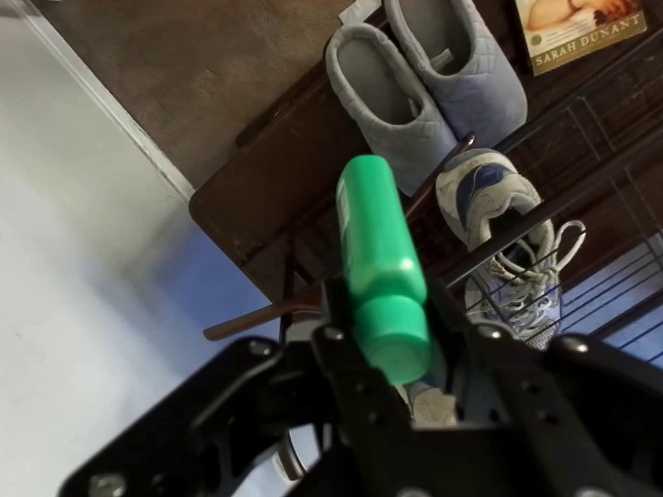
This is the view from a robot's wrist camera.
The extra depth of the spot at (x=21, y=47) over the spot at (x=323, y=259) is 383 mm.
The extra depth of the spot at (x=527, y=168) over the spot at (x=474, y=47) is 122 mm.
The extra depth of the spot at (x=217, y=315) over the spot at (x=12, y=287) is 470 mm.
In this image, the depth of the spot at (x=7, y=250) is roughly 705 mm.
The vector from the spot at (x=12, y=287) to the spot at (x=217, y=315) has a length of 513 mm.
